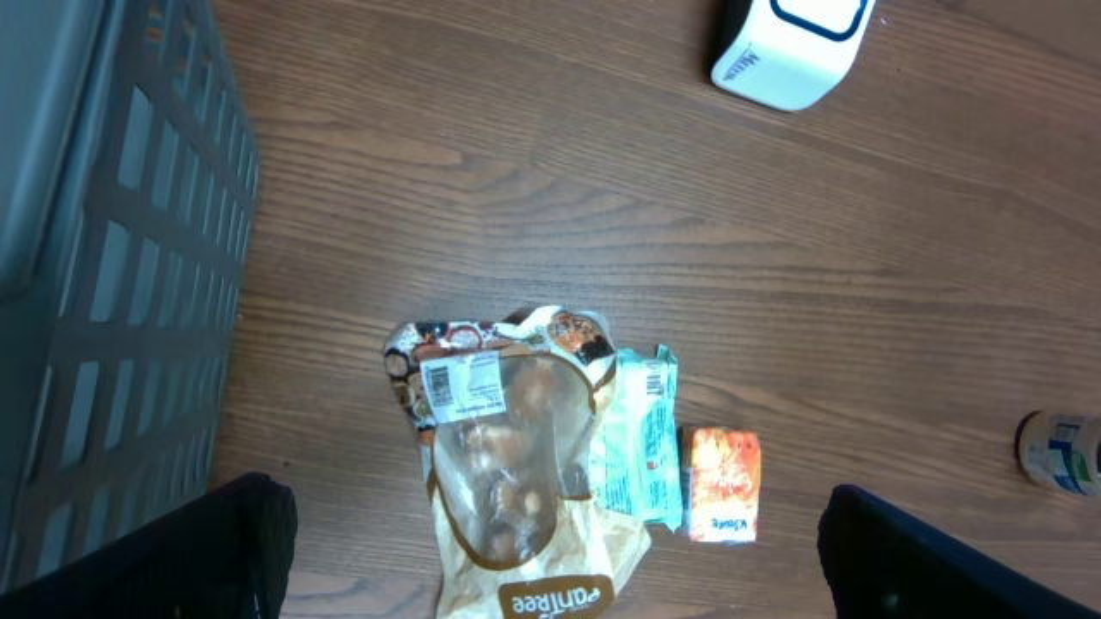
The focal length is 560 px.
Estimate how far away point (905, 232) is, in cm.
47.4
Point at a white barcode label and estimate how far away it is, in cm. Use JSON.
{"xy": [465, 392], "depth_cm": 34.0}
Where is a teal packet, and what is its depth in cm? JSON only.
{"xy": [632, 453], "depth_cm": 37.4}
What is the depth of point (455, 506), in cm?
35.6
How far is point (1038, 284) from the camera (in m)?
0.508
